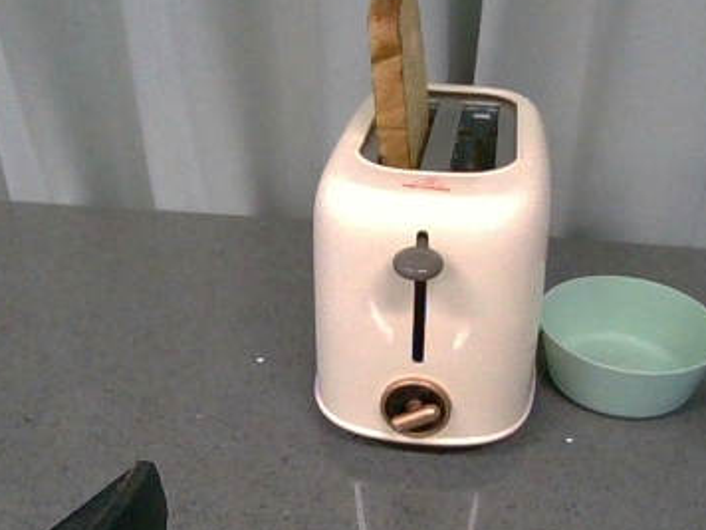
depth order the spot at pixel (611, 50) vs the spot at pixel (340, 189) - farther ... the spot at pixel (611, 50)
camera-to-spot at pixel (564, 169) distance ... 701 millimeters
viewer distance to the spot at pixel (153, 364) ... 550 millimeters
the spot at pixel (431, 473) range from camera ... 445 millimeters
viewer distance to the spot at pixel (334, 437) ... 475 millimeters
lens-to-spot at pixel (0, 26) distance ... 698 millimeters
